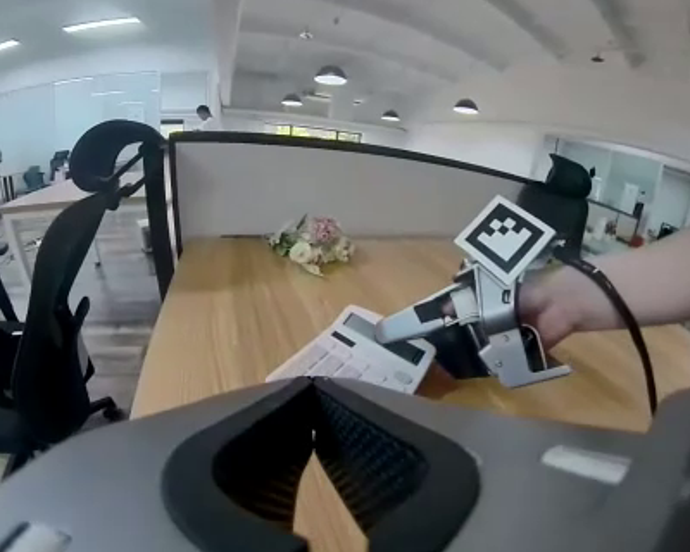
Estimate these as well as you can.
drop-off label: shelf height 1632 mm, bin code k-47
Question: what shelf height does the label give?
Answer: 1632 mm

Question: Say which is nearer to the lens: the calculator at <356, 342> or pixel <209, 206>.
Answer: the calculator at <356, 342>

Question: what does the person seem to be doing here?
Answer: they seem to be using a hand-held gripper to handle or move the calculator on the desk.

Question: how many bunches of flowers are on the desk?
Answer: just one

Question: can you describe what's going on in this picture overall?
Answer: it's an office with a wooden desk, a low partition and black office chairs around it. a hand-held gripper with a square black and white marker is reaching over a white calculator on the desk, and a small bunch of flowers lies behind it. dark gripper jaws fill the bottom of the view, and there are round lamps on the ceiling.

Question: Is pixel <397, 211> nearer to the camera than pixel <133, 276>, or the other way round?
Answer: pixel <397, 211>

